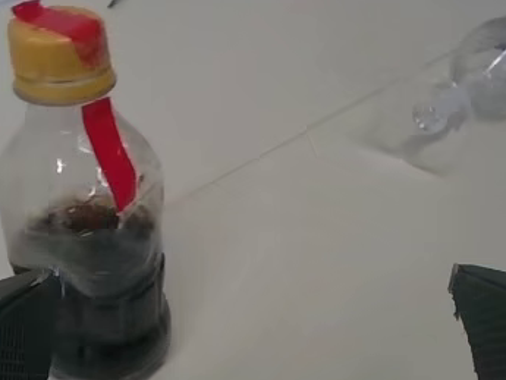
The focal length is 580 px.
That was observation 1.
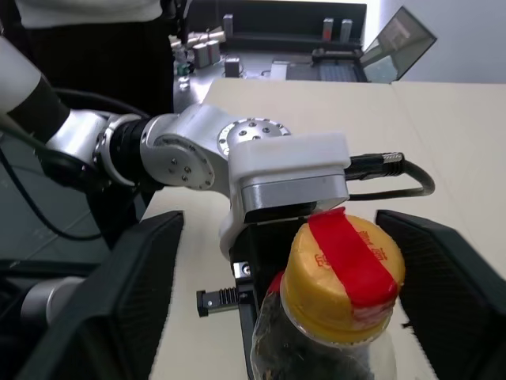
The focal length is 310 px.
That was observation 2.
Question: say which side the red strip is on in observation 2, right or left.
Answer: right

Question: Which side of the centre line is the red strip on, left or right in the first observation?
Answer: left

